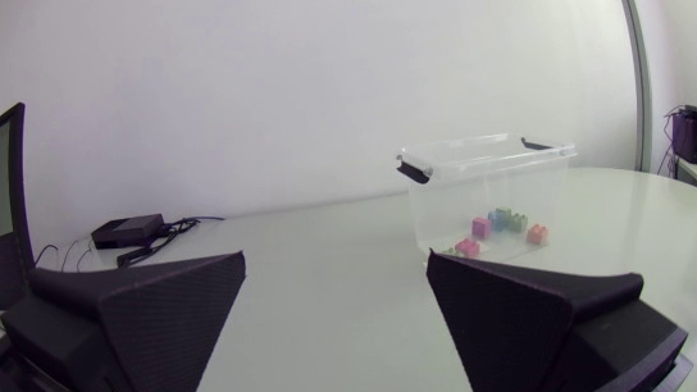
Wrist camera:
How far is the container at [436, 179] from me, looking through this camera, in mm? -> about 348 millimetres
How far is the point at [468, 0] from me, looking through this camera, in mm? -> about 674 millimetres
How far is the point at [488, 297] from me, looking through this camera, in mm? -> about 68 millimetres
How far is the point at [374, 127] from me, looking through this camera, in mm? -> about 770 millimetres
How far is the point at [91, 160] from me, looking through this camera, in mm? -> about 706 millimetres
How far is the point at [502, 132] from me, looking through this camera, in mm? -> about 804 millimetres
